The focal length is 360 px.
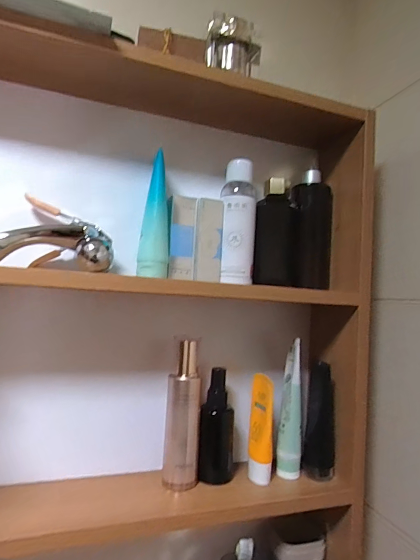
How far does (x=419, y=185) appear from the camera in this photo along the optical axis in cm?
45.1

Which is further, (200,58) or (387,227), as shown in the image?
(387,227)

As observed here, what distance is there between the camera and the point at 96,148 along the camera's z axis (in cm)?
51.3

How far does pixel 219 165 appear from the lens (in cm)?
49.7

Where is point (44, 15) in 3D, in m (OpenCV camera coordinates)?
(-0.160, -0.255, 0.348)

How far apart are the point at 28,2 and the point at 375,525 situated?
760 mm

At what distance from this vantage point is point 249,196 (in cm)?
47.3

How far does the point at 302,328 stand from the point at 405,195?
23.7 centimetres

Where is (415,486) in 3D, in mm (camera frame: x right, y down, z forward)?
(280, 281, 494)

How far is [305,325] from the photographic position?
556 mm

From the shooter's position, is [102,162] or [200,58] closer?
[200,58]

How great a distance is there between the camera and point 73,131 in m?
0.509

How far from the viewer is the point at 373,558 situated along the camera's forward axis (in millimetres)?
535

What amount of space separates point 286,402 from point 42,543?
30.5cm

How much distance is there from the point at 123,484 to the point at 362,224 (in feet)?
1.442

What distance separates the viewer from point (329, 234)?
0.524 metres

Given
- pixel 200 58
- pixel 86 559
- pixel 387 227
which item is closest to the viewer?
pixel 200 58

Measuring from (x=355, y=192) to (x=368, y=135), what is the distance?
0.238 feet

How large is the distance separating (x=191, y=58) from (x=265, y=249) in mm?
247

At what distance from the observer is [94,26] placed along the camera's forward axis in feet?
1.162

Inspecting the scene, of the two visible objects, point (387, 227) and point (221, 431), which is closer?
point (221, 431)

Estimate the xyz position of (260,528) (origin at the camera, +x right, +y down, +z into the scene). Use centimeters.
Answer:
(6.8, 33.6, 48.8)

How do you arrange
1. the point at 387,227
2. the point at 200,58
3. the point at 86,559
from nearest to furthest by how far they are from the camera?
the point at 200,58 → the point at 86,559 → the point at 387,227
